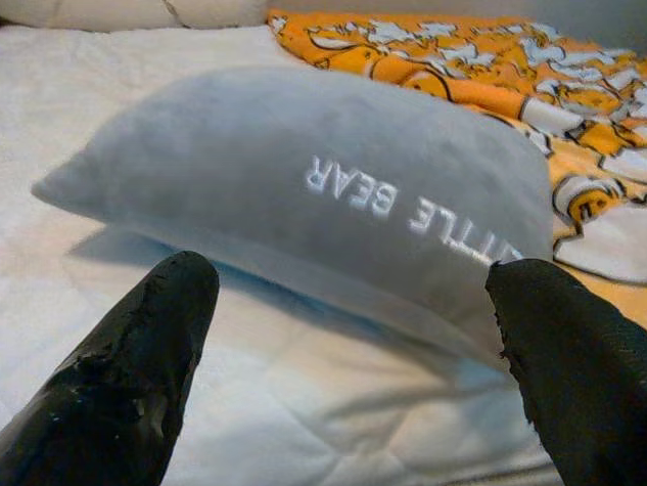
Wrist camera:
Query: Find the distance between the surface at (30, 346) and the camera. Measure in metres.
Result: 0.310 m
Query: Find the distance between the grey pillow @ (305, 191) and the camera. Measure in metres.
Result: 0.269 m
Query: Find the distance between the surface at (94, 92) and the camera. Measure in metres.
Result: 0.725 m
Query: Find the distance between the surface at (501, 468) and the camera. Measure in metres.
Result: 0.299 m
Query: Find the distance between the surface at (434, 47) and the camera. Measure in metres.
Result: 0.985 m
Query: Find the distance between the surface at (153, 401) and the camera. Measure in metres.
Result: 0.066 m
